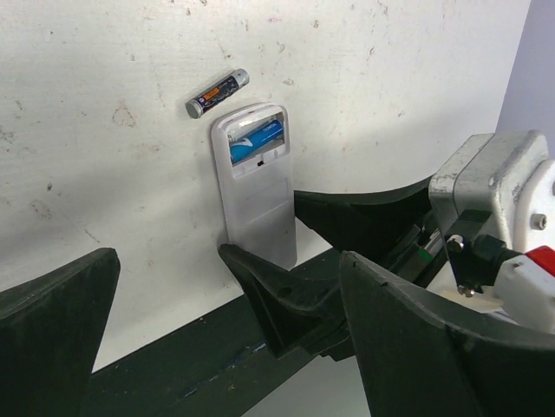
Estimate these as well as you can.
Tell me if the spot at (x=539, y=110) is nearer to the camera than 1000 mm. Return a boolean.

true

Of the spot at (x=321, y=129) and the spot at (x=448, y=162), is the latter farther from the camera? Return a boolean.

false

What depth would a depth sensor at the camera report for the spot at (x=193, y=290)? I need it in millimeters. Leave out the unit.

252

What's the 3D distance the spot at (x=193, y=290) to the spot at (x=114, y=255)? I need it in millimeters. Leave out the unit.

120

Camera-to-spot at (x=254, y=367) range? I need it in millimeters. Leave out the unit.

332

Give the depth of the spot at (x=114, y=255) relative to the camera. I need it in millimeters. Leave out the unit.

138

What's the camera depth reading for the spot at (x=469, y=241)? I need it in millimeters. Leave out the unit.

131

